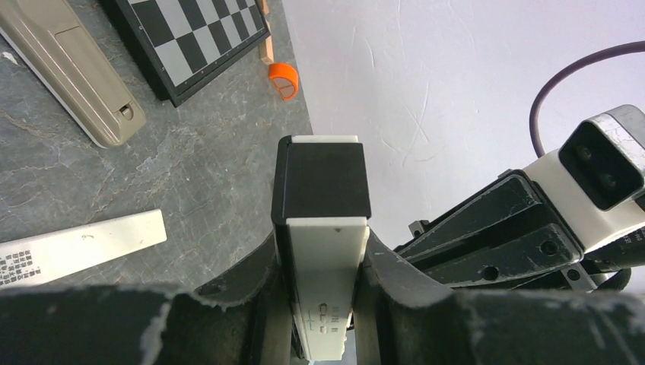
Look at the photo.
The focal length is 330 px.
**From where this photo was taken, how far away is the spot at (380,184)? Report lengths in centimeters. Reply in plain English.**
Seen from the camera, the spot at (380,184) lies at a depth of 80.6 cm.

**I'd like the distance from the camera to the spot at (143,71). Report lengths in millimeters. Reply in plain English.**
The distance between the lens and the spot at (143,71) is 291 mm.

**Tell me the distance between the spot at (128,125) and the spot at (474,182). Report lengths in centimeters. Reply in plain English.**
The Euclidean distance from the spot at (128,125) to the spot at (474,182) measures 70.9 cm.

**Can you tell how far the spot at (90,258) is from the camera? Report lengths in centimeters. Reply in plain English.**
The spot at (90,258) is at a depth of 22.1 cm.

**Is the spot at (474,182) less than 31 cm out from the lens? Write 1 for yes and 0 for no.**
0

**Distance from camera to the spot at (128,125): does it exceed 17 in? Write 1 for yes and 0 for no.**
0

